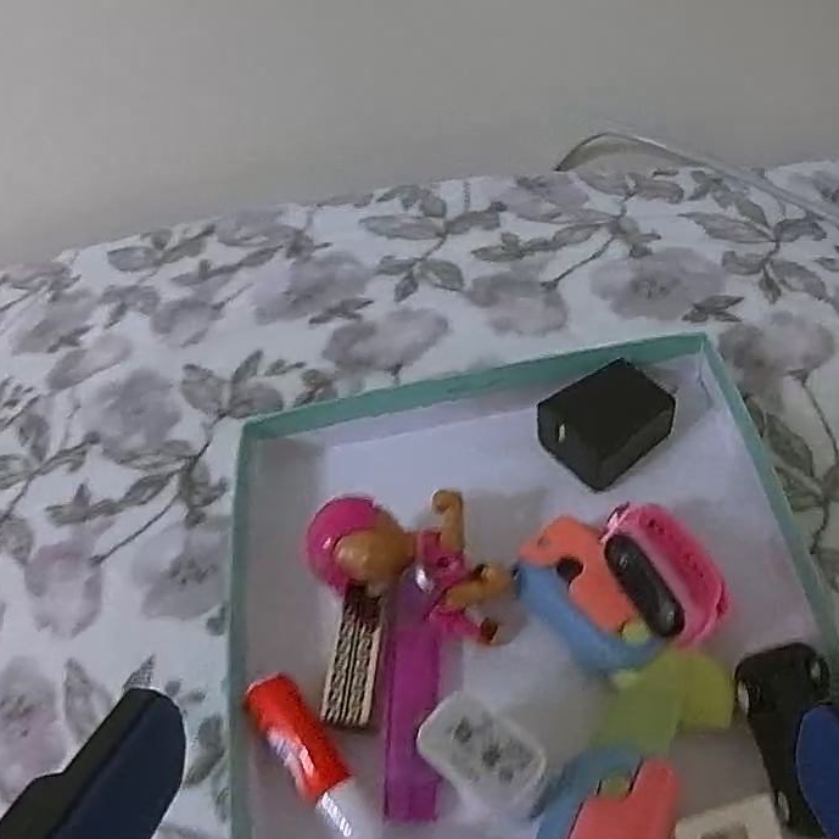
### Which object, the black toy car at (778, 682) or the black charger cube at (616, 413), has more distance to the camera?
The black charger cube

